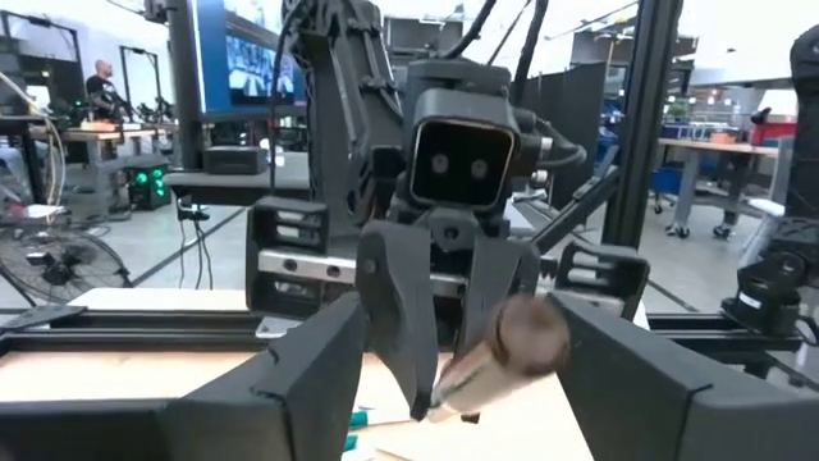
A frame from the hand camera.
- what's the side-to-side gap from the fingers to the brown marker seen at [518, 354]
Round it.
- 1 cm right.
